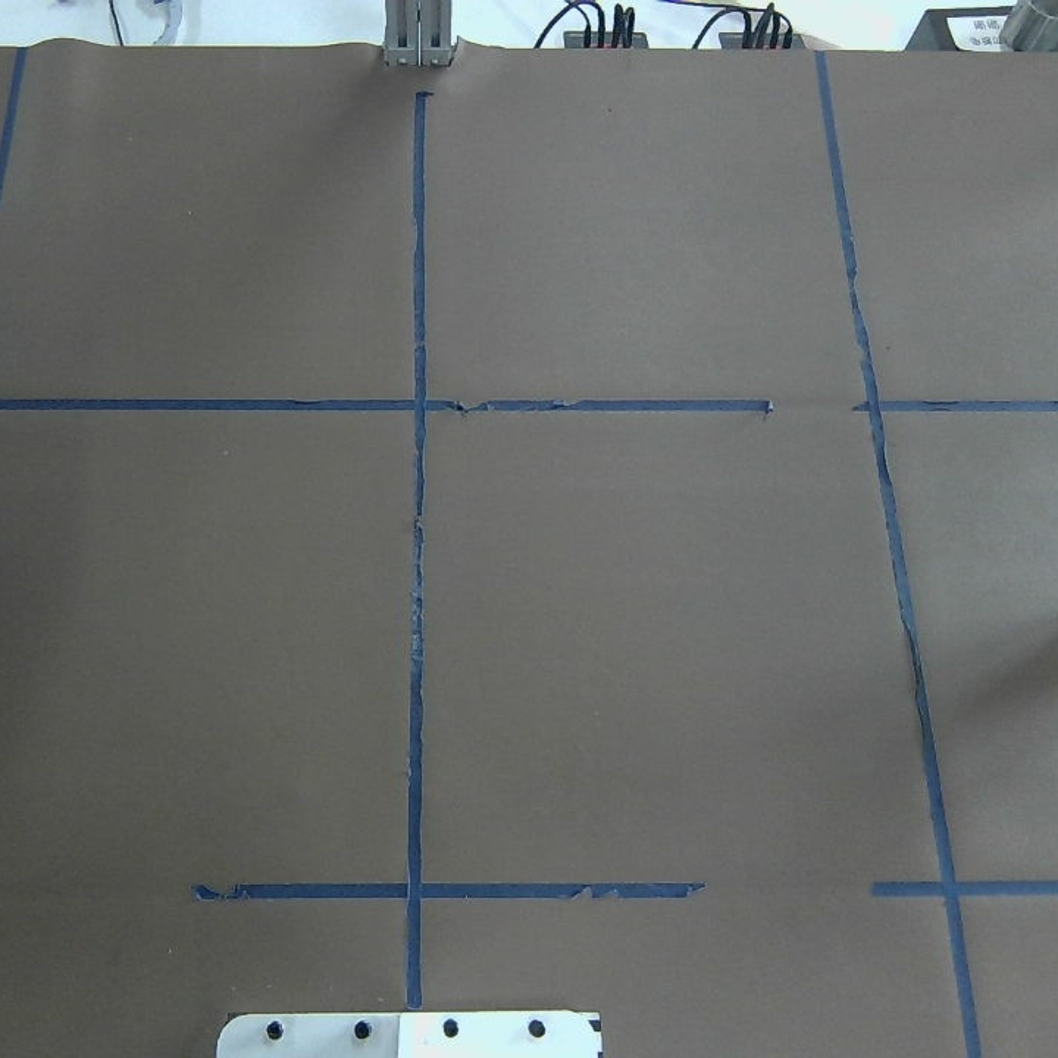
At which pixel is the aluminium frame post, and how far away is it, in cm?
(418, 33), 99.2 cm
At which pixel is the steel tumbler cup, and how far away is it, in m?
(1026, 28), 1.079 m
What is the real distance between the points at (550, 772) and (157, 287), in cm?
55.6
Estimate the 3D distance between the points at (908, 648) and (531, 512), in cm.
32.4
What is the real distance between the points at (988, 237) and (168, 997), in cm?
97.1
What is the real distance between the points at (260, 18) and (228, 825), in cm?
92.5
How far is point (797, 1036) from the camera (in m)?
0.72
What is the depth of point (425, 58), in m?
1.01
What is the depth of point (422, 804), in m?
0.78
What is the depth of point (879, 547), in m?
0.85
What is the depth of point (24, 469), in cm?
87.0
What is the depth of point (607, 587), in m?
0.84
